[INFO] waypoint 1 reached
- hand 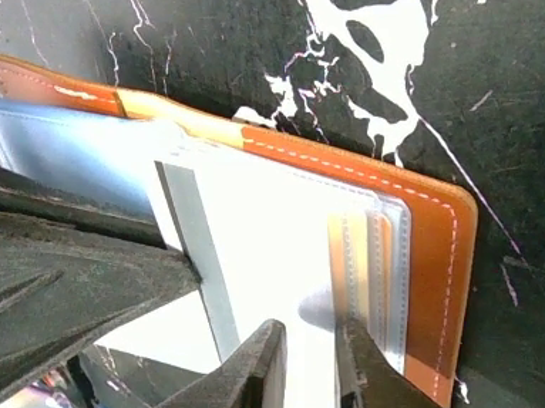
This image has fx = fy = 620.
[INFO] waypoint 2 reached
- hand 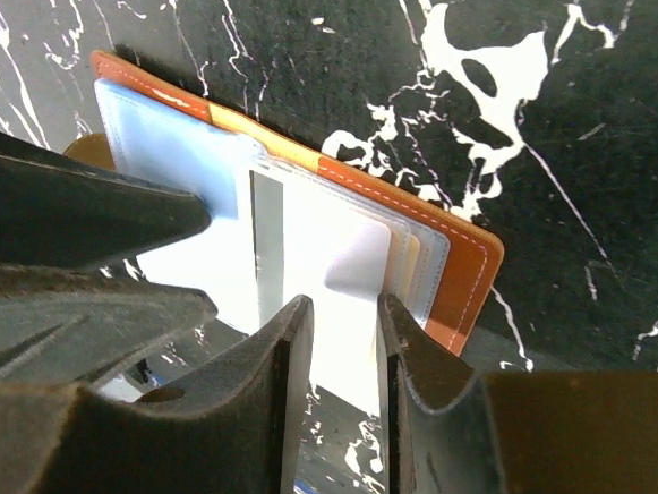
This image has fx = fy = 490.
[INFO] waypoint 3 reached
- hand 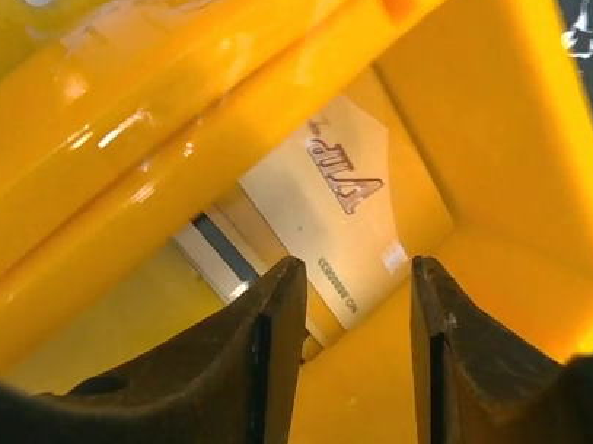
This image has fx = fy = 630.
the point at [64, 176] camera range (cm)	8.8
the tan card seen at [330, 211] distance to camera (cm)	19.5
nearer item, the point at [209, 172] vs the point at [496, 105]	point at [209, 172]
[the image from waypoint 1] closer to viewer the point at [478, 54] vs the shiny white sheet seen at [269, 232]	point at [478, 54]
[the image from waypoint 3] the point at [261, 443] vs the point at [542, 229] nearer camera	point at [261, 443]
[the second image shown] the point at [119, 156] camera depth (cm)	19.8
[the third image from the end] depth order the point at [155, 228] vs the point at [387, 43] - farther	point at [155, 228]
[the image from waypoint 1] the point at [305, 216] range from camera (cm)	14.0
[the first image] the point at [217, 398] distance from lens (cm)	9.2
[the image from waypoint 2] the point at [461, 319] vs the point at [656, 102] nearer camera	point at [656, 102]
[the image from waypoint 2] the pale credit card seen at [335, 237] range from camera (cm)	15.6
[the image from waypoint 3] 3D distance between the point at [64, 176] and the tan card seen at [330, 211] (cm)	11.4
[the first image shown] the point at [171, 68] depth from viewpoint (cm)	16.7
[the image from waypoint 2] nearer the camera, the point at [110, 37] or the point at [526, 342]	point at [526, 342]
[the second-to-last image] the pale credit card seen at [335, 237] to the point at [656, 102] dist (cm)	9.5
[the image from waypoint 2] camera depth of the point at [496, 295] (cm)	13.2
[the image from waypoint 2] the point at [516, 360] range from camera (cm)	14.1
